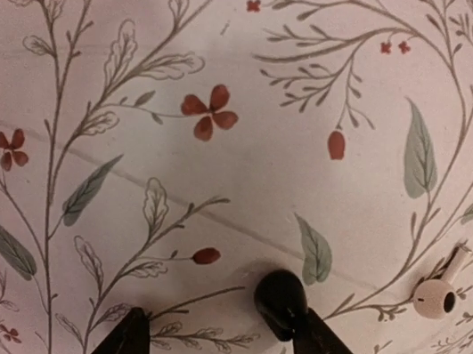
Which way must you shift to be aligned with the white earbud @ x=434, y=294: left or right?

Right, that's it.

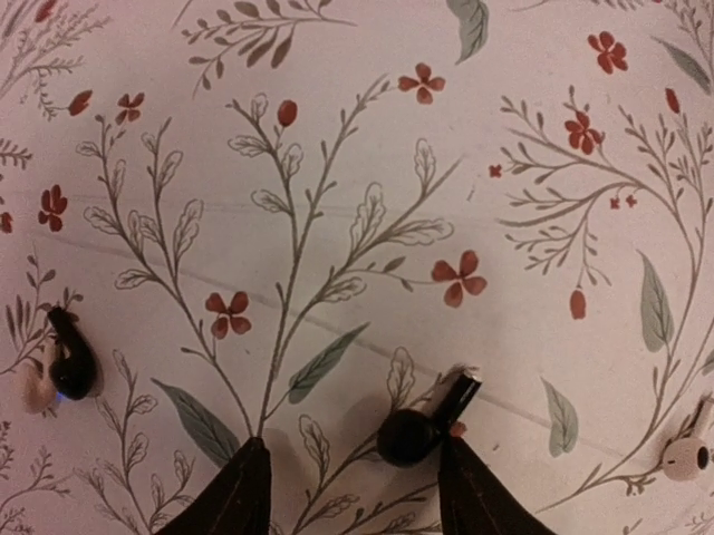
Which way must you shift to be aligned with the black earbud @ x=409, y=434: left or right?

Right, that's it.

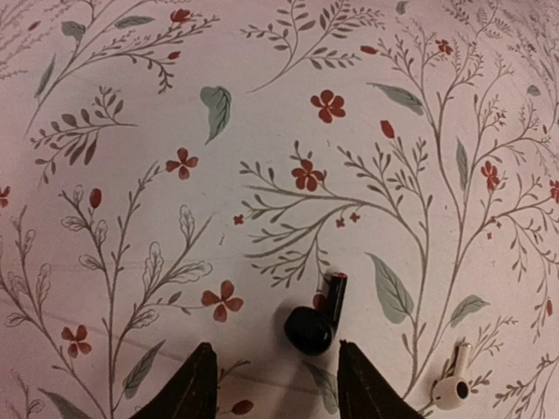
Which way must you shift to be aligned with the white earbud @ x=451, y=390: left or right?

Right, that's it.

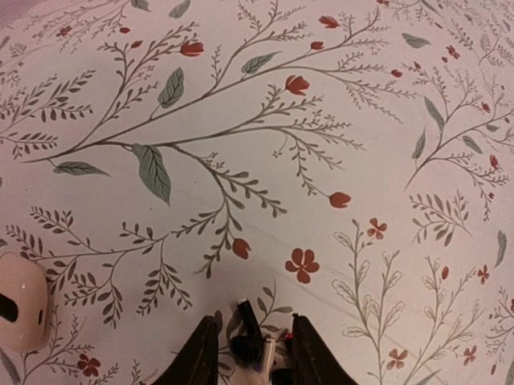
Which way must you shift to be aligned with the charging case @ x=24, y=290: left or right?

Left, that's it.

